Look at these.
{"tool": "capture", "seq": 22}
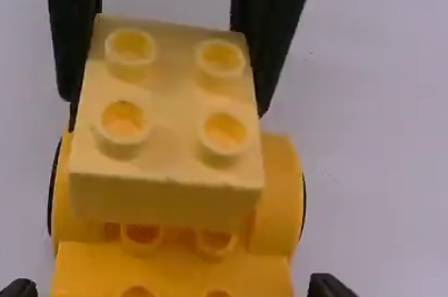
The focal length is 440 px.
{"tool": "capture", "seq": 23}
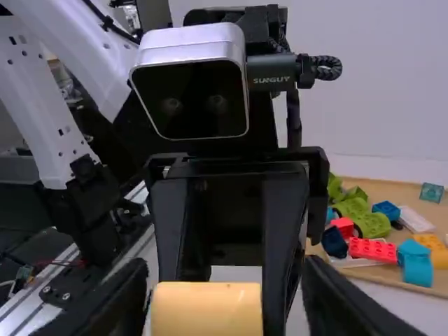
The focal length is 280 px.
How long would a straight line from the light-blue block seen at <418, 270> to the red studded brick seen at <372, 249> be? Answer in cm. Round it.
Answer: 6cm
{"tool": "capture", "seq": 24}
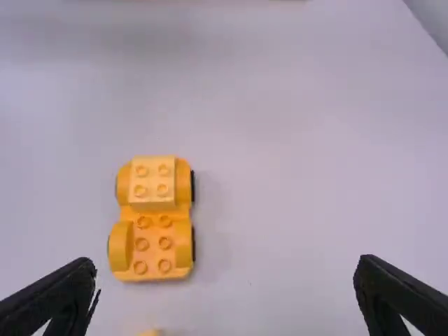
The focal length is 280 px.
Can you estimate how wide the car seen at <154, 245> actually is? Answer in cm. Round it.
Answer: 5cm
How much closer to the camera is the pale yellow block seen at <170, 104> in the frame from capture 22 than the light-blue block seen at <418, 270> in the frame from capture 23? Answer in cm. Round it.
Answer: 29cm
